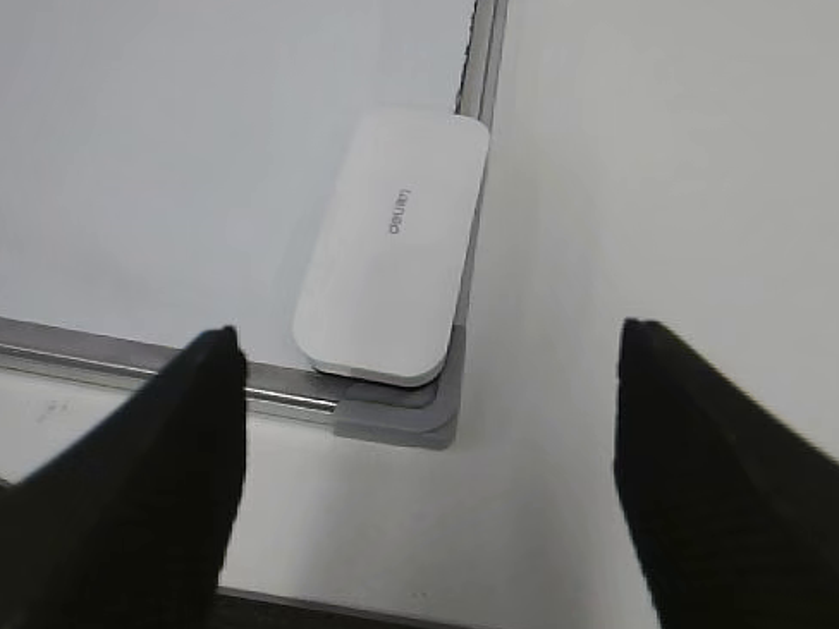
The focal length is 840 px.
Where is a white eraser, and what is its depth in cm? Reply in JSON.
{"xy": [394, 244], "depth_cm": 34.3}
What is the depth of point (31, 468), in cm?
31.6
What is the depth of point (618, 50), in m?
0.477
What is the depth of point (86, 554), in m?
0.069
